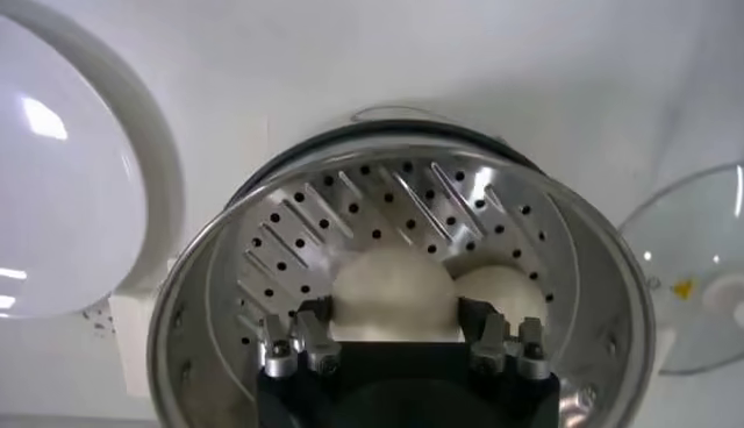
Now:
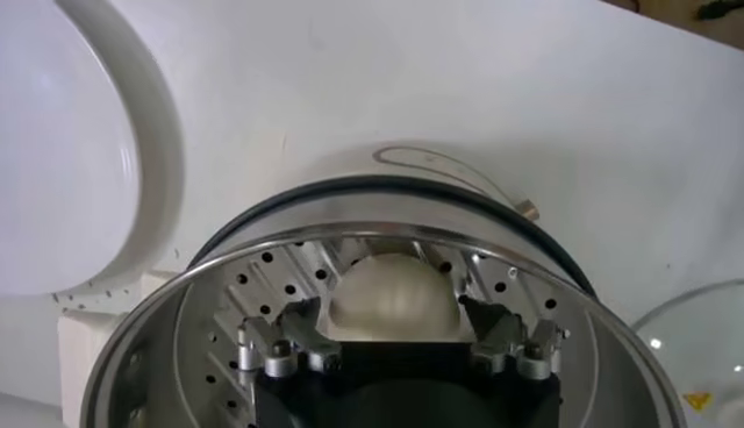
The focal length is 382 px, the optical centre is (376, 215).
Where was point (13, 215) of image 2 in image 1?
[32, 243]
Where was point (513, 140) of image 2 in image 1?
[474, 83]
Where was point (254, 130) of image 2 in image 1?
[238, 120]
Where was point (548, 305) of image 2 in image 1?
[523, 211]
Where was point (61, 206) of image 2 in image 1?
[74, 226]
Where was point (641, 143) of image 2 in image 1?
[589, 64]
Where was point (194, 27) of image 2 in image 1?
[164, 34]
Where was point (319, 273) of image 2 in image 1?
[322, 224]
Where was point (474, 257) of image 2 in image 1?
[453, 182]
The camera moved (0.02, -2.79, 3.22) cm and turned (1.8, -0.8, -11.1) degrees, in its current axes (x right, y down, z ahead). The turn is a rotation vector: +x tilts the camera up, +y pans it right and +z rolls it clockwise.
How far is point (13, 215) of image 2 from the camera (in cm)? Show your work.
Same point in image 1: (32, 243)
Lens distortion: small
Corrected for the turn = (32, 243) rotated by (-1.8, 0.8, 11.1) degrees = (41, 189)
Parallax in x = 41 − 13 = 28 px
Pixels from centre = 41 − 376 = -335 px
Depth = (focal length × move right − pixels from centre × move ahead) / parallax = (382 × 0.02 − (-335) × 3.22) / 28 = (7.64 − (-1078.7)) / 28 = 1086.34 / 28 = 38.8 cm
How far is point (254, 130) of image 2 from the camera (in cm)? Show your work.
Same point in image 1: (238, 120)
Lens distortion: small
Corrected for the turn = (238, 120) rotated by (-1.8, 0.8, 11.1) degrees = (264, 109)
Parallax in y = 109 − 130 = -21 px
Pixels from centre = 109 − 215 = -106 px
Depth = (focal length × move down − pixels from centre × move ahead) / parallax = (382 × (-2.79) − (-106) × 3.22) / (-21) = (-1065.78 − (-341.32)) / (-21) = -724.46 / (-21) = 34.5 cm
